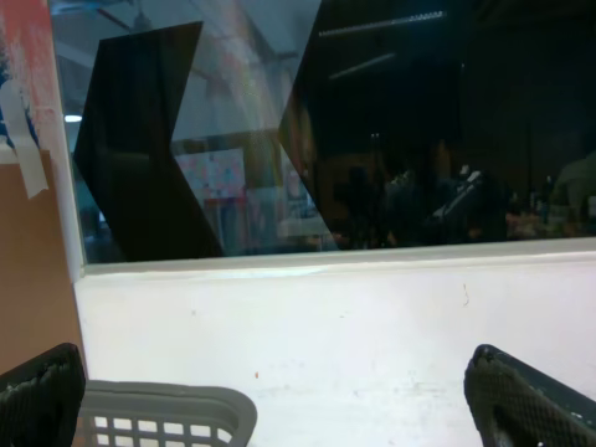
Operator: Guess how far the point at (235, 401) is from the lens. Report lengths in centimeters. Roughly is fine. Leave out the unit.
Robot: 43
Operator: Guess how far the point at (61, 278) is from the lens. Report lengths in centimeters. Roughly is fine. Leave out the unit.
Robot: 70
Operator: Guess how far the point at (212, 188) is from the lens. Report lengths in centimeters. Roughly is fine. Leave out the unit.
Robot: 72
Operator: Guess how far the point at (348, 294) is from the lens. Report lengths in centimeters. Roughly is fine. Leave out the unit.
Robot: 67
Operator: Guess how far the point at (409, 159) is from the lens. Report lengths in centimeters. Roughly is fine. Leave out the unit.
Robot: 67
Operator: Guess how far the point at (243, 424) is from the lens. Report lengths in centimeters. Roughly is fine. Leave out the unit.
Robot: 40
